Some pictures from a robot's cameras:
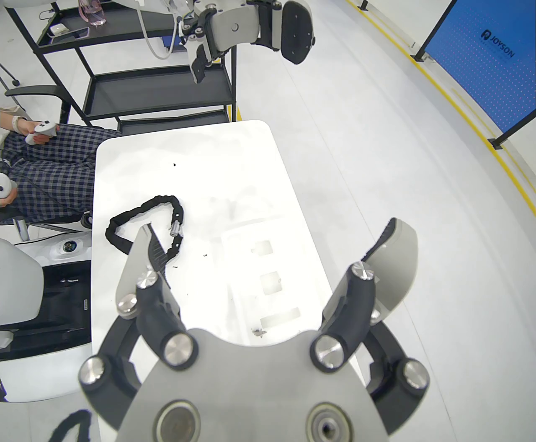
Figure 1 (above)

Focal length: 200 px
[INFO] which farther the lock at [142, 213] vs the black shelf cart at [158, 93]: the black shelf cart
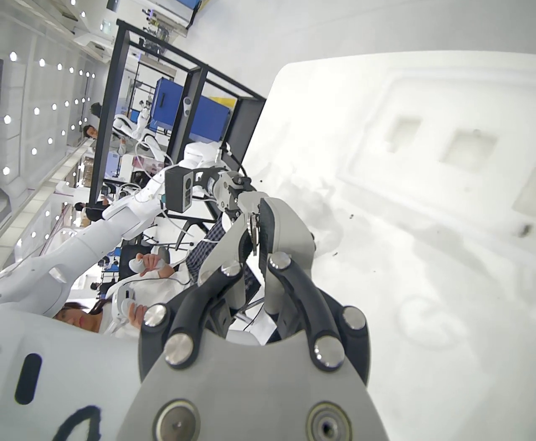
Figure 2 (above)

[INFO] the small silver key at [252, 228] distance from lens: 0.115 m
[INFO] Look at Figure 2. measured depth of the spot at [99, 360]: 0.315 m
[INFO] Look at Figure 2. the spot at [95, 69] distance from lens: 4.812 m
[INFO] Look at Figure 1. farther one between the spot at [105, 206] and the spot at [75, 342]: the spot at [75, 342]
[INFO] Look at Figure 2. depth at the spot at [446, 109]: 0.264 m
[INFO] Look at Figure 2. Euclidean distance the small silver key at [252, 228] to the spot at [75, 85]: 7.247 m
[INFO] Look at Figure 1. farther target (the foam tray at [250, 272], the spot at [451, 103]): the spot at [451, 103]
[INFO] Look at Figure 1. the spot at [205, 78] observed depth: 1.151 m
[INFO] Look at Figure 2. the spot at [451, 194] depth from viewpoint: 0.249 m
